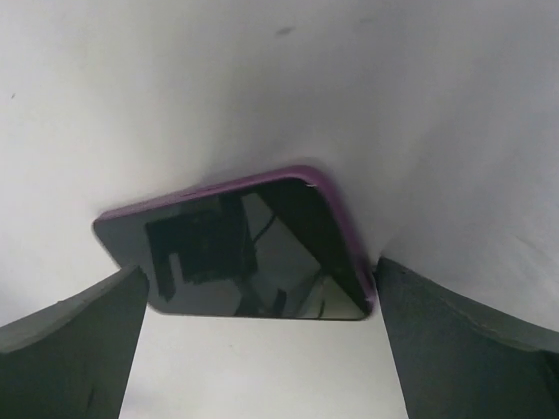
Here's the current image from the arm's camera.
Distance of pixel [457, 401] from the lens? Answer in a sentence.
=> It's about 8.8 centimetres away.
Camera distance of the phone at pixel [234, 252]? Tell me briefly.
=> About 17.5 centimetres.
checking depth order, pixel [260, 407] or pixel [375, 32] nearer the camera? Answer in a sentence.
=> Pixel [375, 32] is closer.
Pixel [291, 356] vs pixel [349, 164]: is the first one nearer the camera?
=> No
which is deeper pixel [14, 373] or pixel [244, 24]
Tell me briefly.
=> Farther: pixel [244, 24]
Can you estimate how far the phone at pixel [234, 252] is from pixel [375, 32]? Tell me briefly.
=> About 10.6 centimetres apart.
